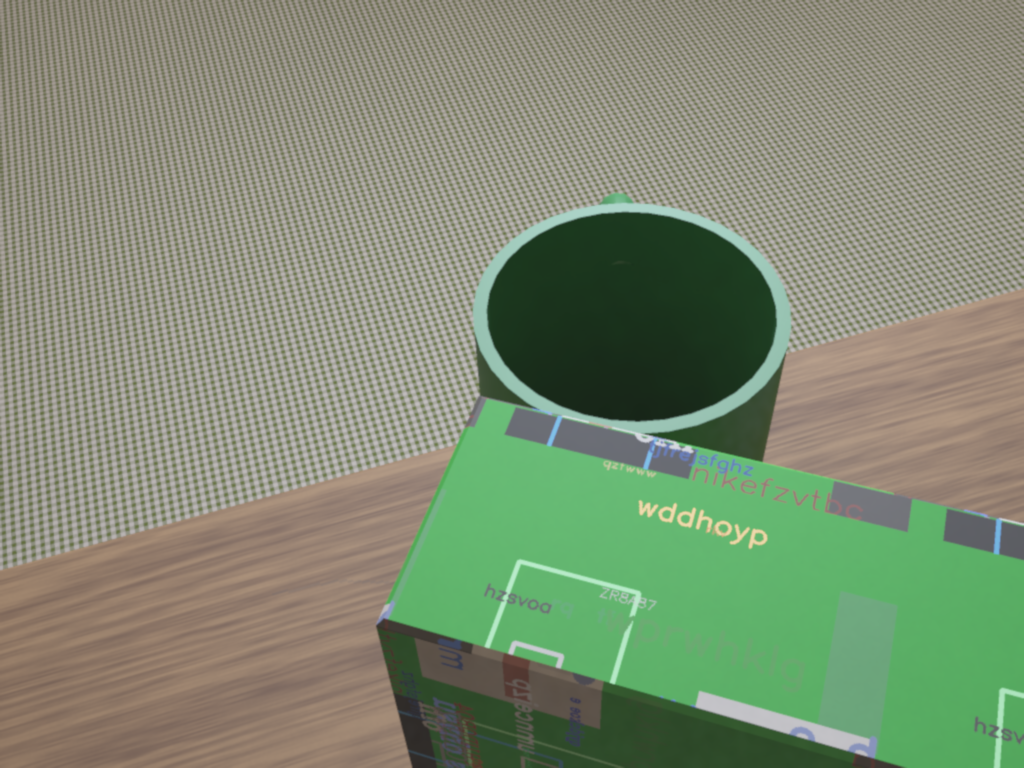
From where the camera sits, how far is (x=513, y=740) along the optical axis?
0.486 feet

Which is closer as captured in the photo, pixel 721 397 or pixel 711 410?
pixel 711 410

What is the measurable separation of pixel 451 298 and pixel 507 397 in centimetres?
111.1

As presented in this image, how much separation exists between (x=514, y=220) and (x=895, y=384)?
1.08 metres

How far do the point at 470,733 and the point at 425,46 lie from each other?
1.62m

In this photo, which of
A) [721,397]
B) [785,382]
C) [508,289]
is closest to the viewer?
[508,289]

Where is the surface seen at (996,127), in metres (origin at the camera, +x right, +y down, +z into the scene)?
(0.625, -0.331, 1.515)

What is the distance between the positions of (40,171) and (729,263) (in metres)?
1.44

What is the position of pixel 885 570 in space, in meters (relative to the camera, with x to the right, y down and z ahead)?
(0.044, 0.022, 0.137)

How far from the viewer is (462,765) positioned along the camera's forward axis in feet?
0.53

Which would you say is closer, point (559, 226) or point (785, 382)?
point (559, 226)

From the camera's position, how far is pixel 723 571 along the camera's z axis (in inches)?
5.42

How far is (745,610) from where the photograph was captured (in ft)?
0.44

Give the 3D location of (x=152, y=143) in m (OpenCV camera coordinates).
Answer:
(-0.476, -0.319, 1.555)

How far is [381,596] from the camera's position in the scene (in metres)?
0.33

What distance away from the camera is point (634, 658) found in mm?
131

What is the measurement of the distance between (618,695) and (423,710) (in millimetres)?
32

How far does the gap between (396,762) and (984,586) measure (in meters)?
0.20

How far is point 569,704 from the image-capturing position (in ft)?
0.44

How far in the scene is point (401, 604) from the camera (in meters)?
0.14

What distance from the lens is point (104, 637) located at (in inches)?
12.87

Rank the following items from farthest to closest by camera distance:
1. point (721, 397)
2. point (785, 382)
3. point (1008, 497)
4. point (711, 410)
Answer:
point (785, 382) > point (1008, 497) > point (721, 397) > point (711, 410)

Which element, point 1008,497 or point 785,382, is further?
point 785,382
